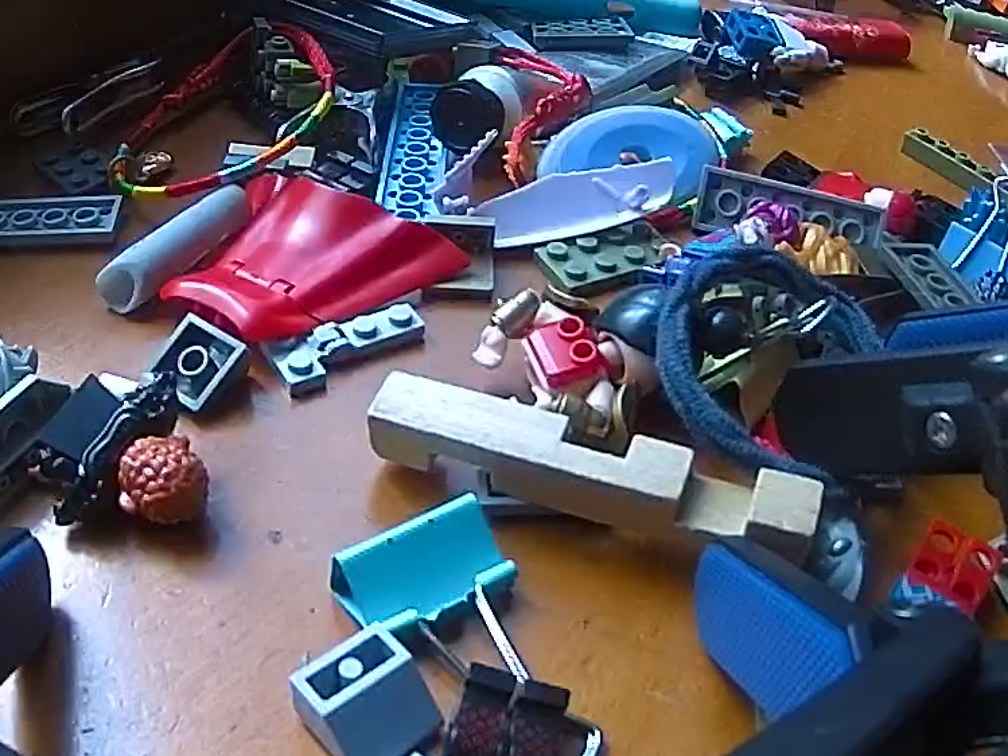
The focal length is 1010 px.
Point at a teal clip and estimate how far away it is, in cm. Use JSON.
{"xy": [420, 562], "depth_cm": 15.2}
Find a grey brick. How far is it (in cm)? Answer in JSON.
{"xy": [362, 697], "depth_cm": 13.1}
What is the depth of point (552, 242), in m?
0.226
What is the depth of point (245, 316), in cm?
19.9
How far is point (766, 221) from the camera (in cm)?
22.0
